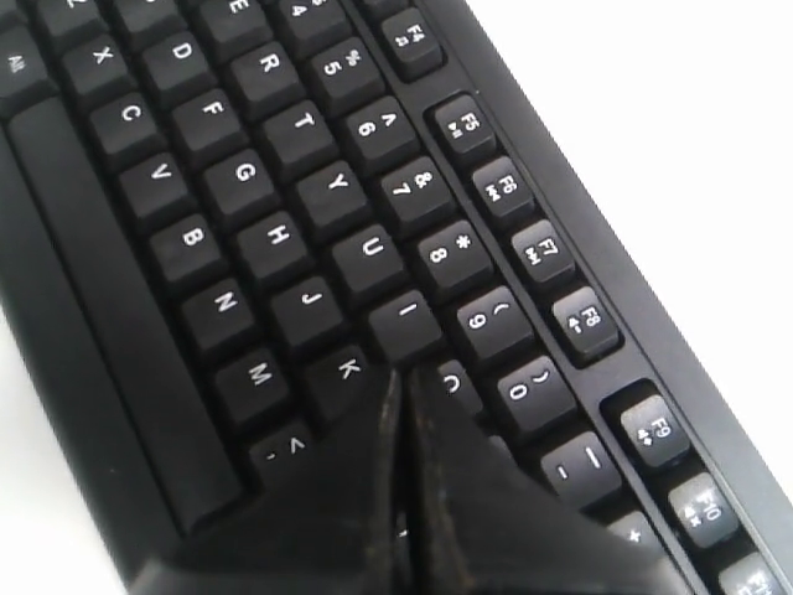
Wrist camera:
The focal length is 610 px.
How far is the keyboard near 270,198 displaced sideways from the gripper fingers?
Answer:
Left: 32 millimetres
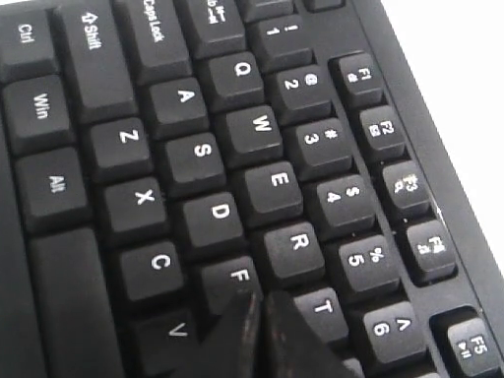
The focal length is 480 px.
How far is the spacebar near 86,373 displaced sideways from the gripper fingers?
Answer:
Left: 43 millimetres
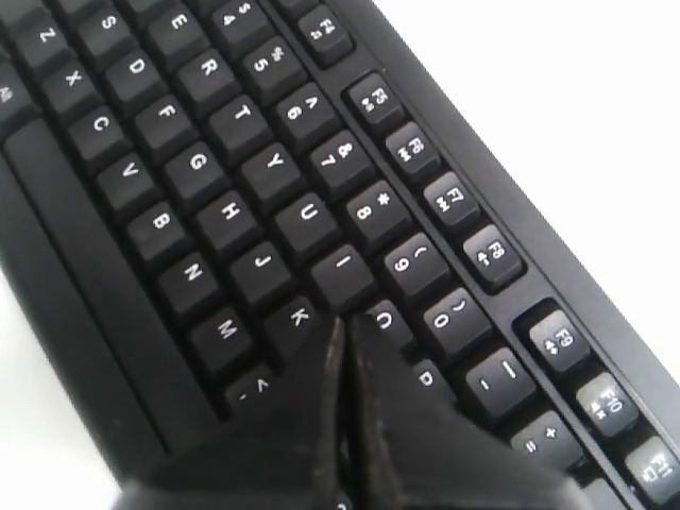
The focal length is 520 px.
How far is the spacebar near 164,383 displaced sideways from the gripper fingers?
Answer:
Left: 50 millimetres
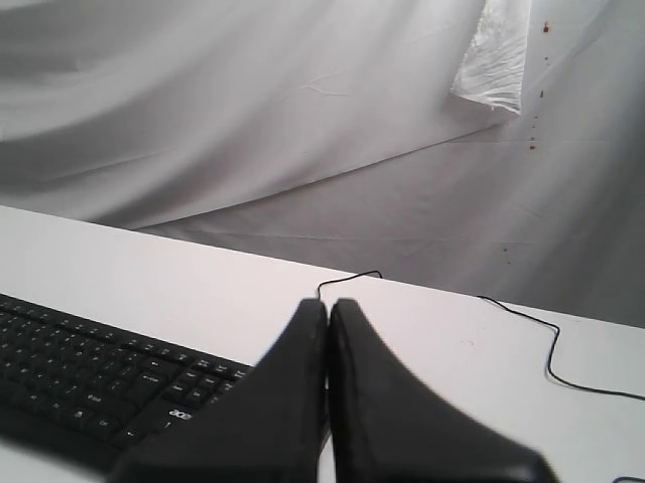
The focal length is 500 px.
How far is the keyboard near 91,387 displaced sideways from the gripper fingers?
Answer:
Left: 193 millimetres
